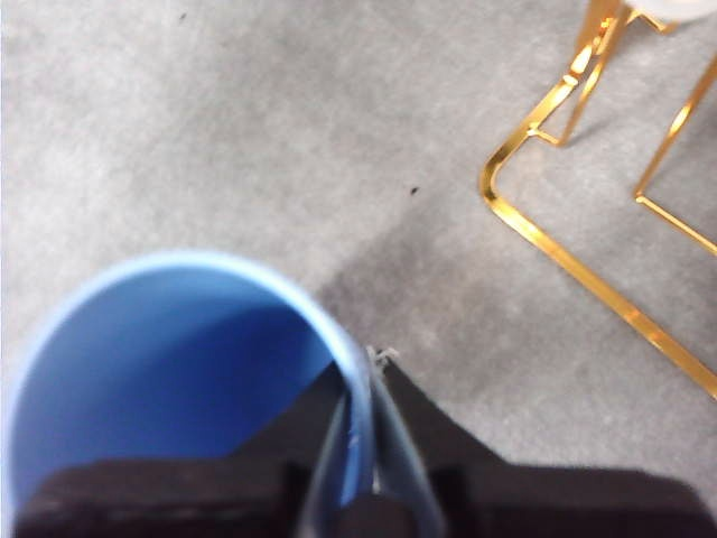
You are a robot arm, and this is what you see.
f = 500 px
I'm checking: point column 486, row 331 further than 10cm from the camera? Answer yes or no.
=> Yes
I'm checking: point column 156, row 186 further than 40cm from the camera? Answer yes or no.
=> No
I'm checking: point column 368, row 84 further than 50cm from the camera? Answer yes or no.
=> No
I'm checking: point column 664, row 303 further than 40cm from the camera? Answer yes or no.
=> No
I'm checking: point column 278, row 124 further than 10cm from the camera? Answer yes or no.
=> Yes
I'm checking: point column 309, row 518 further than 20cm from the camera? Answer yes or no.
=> No
